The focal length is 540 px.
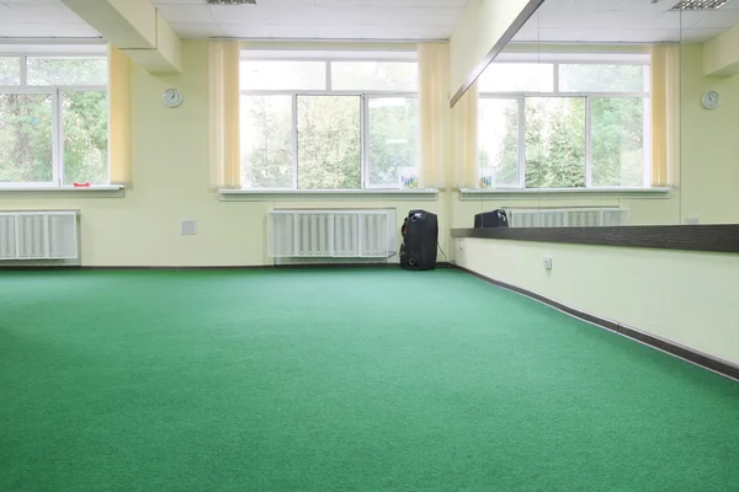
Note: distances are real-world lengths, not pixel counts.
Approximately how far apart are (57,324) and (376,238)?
13.2 ft

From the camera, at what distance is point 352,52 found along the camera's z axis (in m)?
6.55

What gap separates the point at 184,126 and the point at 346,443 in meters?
5.91

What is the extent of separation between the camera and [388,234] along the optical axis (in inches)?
255

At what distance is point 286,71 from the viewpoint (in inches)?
261

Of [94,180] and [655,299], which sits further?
[94,180]

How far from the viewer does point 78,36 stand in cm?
621

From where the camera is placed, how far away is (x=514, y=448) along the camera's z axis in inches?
48.4

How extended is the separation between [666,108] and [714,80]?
0.36m

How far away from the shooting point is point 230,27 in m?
6.08

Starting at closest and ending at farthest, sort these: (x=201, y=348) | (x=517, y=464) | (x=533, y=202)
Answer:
(x=517, y=464) → (x=201, y=348) → (x=533, y=202)

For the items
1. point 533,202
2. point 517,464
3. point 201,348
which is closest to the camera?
point 517,464

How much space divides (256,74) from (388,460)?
618cm

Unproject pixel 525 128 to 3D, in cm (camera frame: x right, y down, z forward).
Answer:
(123, -93, 426)

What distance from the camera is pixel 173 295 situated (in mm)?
4012

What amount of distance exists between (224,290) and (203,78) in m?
3.28

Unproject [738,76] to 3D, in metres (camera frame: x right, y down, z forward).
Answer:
(1.26, -0.58, 1.84)

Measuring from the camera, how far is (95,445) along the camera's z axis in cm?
126

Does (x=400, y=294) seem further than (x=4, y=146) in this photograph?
No

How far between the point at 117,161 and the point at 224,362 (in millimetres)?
5100

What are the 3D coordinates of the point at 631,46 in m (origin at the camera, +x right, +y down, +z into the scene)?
(1.26, -0.96, 2.60)

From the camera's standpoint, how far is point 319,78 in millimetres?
6648

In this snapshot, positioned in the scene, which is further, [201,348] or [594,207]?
[594,207]
